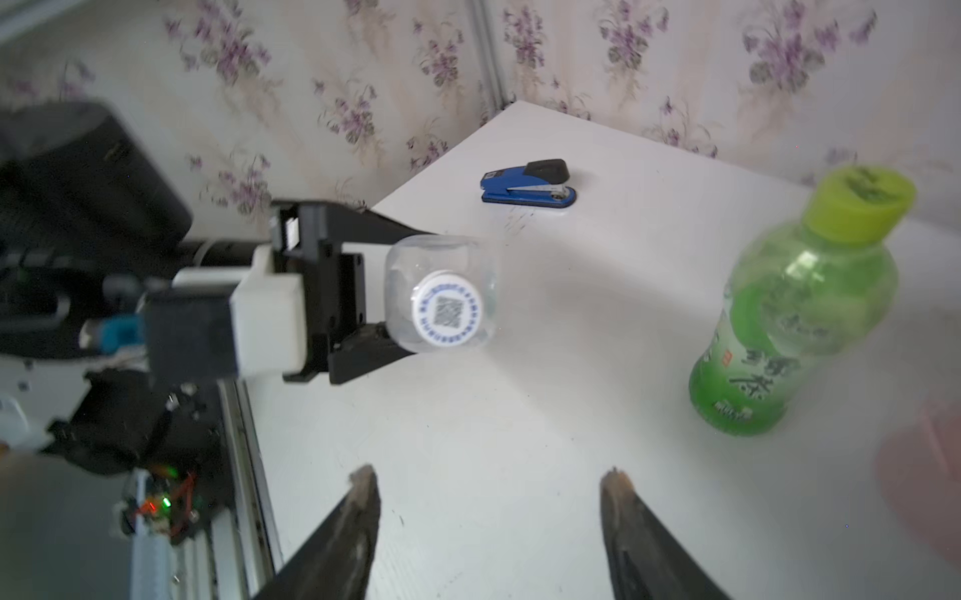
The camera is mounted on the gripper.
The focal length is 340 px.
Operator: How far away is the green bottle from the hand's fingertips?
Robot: Around 18.5 centimeters, I'd say.
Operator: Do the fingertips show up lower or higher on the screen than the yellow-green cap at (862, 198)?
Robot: The fingertips are lower in the image.
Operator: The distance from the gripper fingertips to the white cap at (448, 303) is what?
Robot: The white cap at (448, 303) is 7.4 centimeters away.
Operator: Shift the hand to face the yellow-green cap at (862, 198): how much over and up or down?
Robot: Shift it 15.8 centimeters to the right and 6.0 centimeters up.
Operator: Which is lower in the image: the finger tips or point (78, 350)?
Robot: The finger tips are lower in the image.
